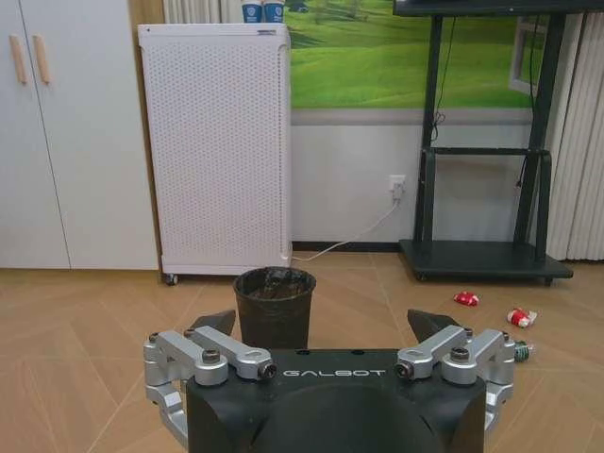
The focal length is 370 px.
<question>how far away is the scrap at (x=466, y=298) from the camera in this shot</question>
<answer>roughly 150.5 cm</answer>
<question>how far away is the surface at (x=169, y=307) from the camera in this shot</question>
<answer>roughly 148.6 cm</answer>
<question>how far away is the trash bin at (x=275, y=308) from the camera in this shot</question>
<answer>roughly 98.3 cm</answer>
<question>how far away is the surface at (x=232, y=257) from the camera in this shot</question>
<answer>roughly 163.4 cm</answer>
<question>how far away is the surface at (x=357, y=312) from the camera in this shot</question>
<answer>roughly 145.0 cm</answer>
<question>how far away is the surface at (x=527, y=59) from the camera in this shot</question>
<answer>roughly 180.3 cm</answer>
